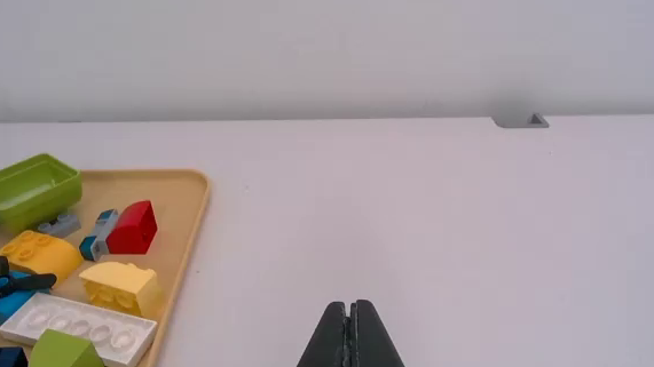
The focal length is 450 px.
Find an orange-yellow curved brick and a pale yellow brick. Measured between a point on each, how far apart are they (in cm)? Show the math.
Orange-yellow curved brick: pixel (42, 254), depth ~ 33.4 cm
Pale yellow brick: pixel (125, 288), depth ~ 29.4 cm
Difference across the image ~ 8.4 cm
Depth difference = 33.4 - 29.4 = 4.0 cm
Straight-line distance = sqrt(difference across the image**2 + depth difference**2) = sqrt(8.4**2 + 4.0**2) = 9.3 cm
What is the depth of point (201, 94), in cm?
57.2
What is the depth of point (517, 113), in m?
0.606
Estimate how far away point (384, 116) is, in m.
0.600
